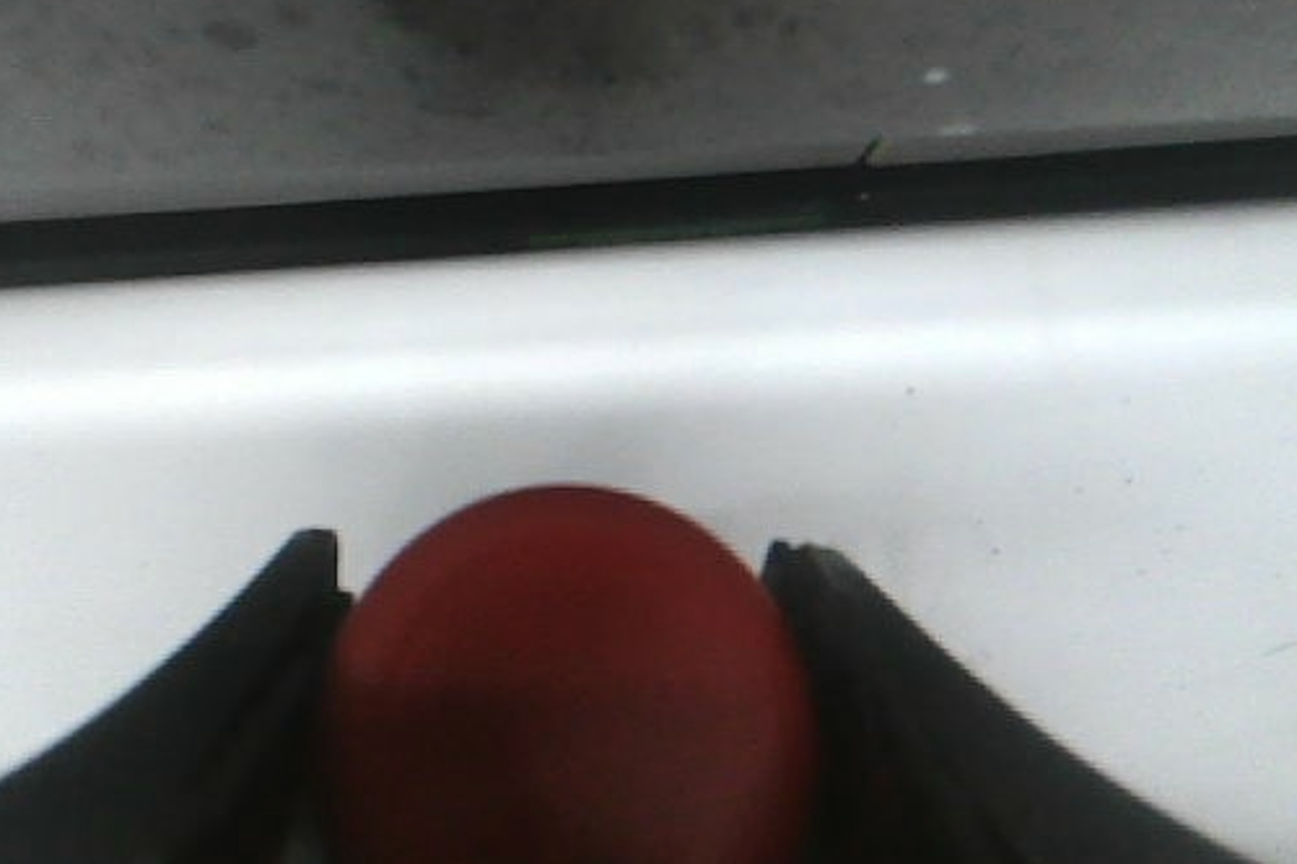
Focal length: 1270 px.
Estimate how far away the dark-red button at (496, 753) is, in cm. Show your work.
True size ≈ 3.7 cm
Endpoints: (325, 753), (813, 753)
Size in pixels = 813 - 325 = 488 px
Depth = focal length × true size / size in pixels = 1270 × 3.7 / 488 = 9.6 cm
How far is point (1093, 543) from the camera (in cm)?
17.4
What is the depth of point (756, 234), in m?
0.185
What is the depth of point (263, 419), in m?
0.176
